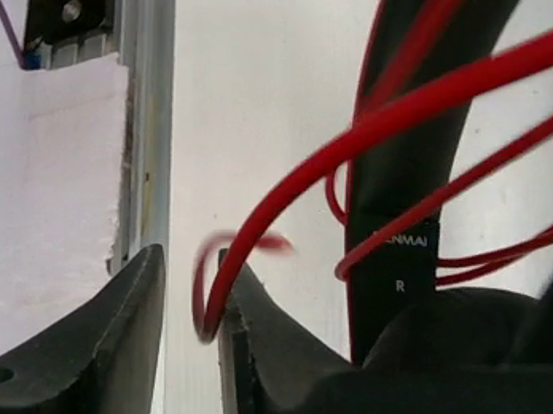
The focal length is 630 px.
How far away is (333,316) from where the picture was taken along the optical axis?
36.2cm

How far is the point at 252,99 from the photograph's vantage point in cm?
41.7

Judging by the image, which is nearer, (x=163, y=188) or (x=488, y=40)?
(x=488, y=40)

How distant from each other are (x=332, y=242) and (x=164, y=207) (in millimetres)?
127

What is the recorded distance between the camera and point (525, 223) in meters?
0.331

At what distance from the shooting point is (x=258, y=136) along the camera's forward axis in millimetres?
409

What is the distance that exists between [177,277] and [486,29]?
282 mm

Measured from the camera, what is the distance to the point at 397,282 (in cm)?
19.6

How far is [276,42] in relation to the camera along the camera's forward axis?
419 mm

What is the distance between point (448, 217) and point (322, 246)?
73mm

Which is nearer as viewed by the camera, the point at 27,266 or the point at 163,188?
the point at 163,188

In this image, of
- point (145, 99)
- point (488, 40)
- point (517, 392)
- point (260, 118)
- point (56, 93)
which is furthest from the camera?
point (56, 93)

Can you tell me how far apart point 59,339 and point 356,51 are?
337 millimetres

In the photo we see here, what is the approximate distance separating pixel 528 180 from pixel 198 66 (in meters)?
0.232

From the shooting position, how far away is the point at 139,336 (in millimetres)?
100

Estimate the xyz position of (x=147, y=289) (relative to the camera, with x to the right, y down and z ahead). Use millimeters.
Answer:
(-24, 15, 115)

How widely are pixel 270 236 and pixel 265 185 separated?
34 millimetres

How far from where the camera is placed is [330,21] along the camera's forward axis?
40.5cm

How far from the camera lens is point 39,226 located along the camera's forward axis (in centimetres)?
47.5

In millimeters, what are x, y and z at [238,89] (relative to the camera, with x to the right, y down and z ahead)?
(-27, -80, 424)

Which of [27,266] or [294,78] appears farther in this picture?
[27,266]

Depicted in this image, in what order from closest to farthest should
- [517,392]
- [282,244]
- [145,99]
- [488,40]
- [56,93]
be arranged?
[517,392]
[488,40]
[282,244]
[145,99]
[56,93]

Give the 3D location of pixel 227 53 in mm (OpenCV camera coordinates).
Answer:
(-35, -108, 434)
